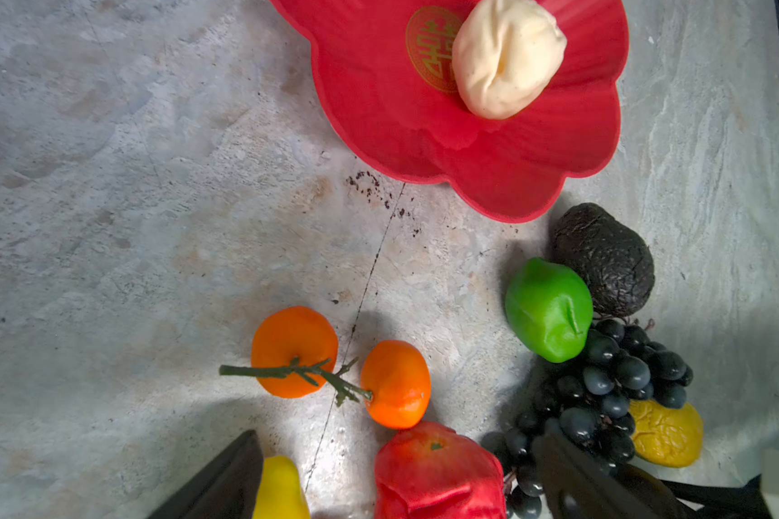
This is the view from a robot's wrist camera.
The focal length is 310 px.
Q: To bring the avocado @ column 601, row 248 within the gripper's grasp, should the gripper travel toward the camera image's right side?
A: yes
Q: Should the gripper head right in the camera's view if it wants to get sideways closer to the avocado?
A: yes
